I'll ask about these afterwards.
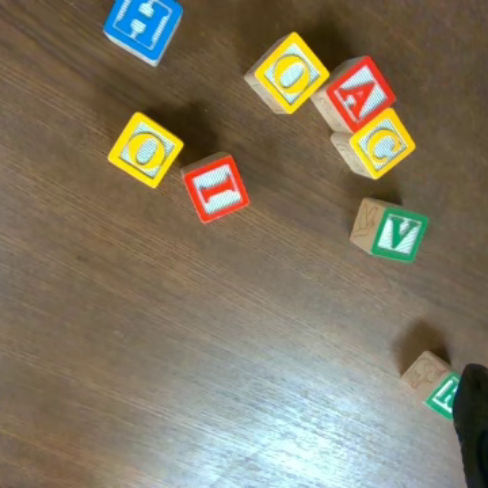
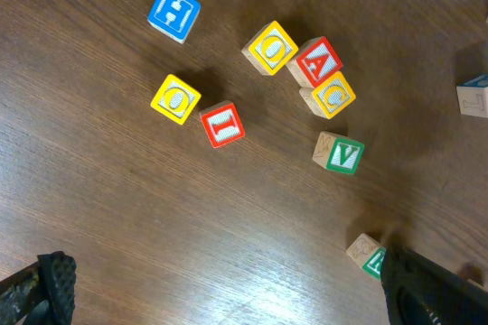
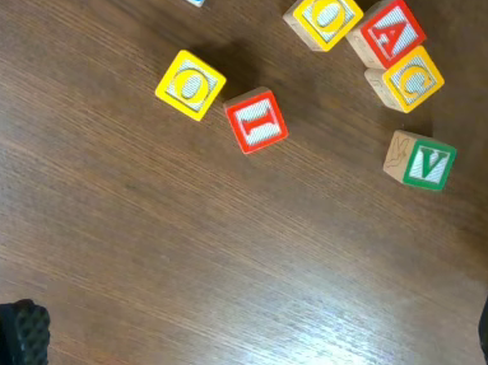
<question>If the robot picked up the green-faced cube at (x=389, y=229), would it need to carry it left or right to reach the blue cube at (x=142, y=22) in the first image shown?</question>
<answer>left</answer>
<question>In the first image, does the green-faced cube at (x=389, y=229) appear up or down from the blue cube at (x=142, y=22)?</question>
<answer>down</answer>
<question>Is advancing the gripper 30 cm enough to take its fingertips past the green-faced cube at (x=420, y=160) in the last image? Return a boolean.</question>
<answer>true</answer>
